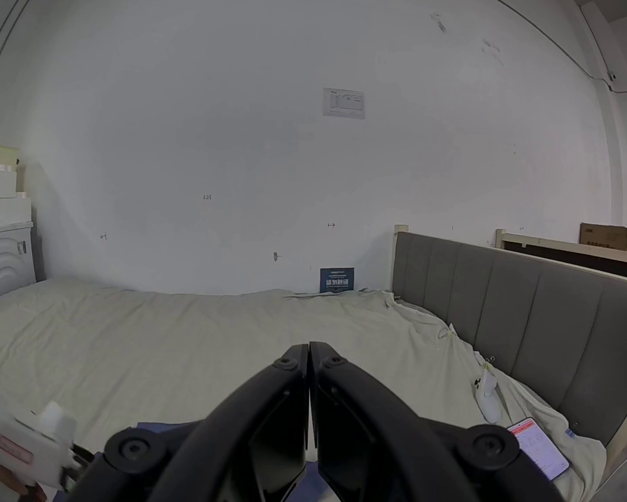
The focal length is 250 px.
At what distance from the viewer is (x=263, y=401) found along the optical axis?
6.5 centimetres

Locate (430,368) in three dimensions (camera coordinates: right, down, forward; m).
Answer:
(0.290, 0.297, 0.539)

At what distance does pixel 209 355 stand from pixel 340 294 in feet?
2.31

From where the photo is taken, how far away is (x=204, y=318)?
0.83 m

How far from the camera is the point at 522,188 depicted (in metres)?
1.38

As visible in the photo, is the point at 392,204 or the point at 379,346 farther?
the point at 392,204

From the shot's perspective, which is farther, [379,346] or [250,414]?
[379,346]

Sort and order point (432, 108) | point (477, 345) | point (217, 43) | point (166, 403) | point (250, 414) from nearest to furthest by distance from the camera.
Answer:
point (250, 414)
point (166, 403)
point (477, 345)
point (217, 43)
point (432, 108)

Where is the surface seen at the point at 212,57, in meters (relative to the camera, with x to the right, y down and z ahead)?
(-0.541, -1.014, 0.981)

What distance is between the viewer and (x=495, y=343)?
1.631ft

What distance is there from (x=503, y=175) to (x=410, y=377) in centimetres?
157.3

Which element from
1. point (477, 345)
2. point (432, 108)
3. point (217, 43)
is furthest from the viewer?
point (432, 108)

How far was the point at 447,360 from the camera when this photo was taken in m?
0.55

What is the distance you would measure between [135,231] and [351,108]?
1294 mm

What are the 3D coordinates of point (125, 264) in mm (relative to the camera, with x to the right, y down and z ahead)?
(-1000, 86, 1089)

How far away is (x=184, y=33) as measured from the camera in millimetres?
914

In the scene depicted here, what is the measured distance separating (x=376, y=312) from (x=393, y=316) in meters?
0.08

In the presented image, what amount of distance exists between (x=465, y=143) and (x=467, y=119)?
0.18 meters

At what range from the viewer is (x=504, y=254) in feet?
1.69

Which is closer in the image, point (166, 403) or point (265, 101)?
point (166, 403)

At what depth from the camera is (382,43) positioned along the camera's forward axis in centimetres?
109.3

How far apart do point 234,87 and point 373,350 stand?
1.29 meters

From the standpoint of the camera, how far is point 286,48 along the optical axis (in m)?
1.03
